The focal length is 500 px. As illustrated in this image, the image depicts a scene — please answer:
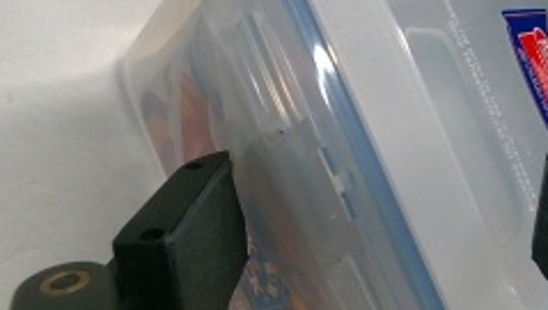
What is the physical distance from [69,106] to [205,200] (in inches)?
2.50

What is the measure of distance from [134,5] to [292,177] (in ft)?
0.302

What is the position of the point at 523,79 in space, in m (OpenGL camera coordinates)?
(0.071, 0.022, -0.135)

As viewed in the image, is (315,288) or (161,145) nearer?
(315,288)

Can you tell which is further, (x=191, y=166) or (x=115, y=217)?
(x=115, y=217)

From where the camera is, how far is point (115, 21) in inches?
5.71

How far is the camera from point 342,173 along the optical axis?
7.7 centimetres

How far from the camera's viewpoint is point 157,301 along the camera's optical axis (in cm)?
6.9

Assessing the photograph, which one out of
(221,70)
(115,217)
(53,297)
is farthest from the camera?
(115,217)

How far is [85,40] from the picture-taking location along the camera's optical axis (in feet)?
0.453

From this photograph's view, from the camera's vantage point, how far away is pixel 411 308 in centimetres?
7.3

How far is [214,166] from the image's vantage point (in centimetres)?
9.1

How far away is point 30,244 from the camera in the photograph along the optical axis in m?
0.112

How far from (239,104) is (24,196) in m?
0.058

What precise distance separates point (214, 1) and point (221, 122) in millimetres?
22

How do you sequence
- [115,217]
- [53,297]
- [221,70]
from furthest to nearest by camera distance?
[115,217] > [221,70] > [53,297]

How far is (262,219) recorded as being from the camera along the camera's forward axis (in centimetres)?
9.4

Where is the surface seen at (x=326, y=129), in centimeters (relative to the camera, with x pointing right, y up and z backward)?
(0.8, 0.4, -7.6)

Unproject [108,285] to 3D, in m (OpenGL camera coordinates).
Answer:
(-0.021, -0.017, -0.068)

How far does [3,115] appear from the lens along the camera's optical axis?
11.9 cm

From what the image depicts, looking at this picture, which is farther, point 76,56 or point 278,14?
point 76,56

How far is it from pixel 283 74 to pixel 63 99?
0.231 ft

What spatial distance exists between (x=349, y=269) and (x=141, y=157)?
0.245 ft
